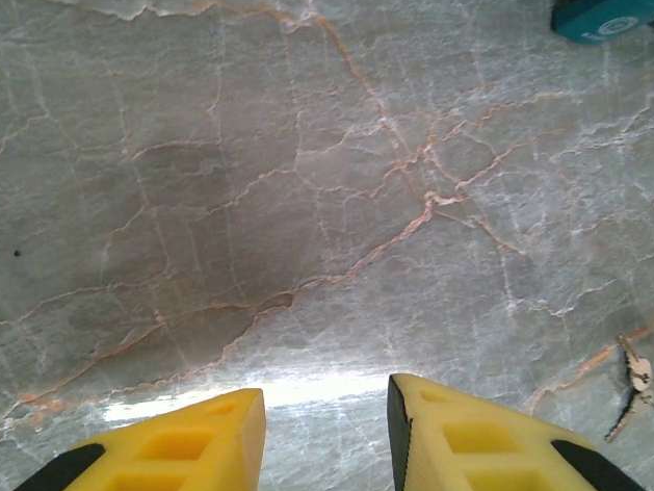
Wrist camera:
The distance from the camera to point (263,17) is 108 millimetres.
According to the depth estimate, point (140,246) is 106 millimetres from the camera.
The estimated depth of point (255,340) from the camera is 120 millimetres.
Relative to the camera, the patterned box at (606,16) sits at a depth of 127 millimetres.
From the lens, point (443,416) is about 72 millimetres away.
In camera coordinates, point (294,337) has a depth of 124 millimetres.
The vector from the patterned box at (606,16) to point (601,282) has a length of 98 millimetres.
